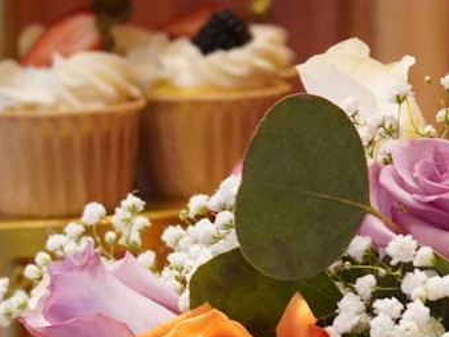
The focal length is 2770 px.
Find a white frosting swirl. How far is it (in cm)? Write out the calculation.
Location: (207, 67)
Endpoints: (129, 60), (292, 60)
Size in pixels = 292 - 129 = 163 px
Actual size ≈ 6.8 cm
Depth = focal length × actual size / size in pixels = 2770 × 6.8 / 163 = 115.6 cm
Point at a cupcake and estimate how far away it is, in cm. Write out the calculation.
Location: (59, 122)
Endpoints: (35, 215), (88, 11)
Size in pixels = √((88 - 35)² + (215 - 11)²) = 211 px
Actual size ≈ 8.7 cm
Depth = focal length × actual size / size in pixels = 2770 × 8.7 / 211 = 114.2 cm
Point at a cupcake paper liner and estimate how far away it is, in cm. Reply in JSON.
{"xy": [57, 158], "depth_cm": 112.2}
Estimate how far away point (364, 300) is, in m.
0.76
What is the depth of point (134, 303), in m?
0.78
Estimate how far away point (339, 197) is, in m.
0.76
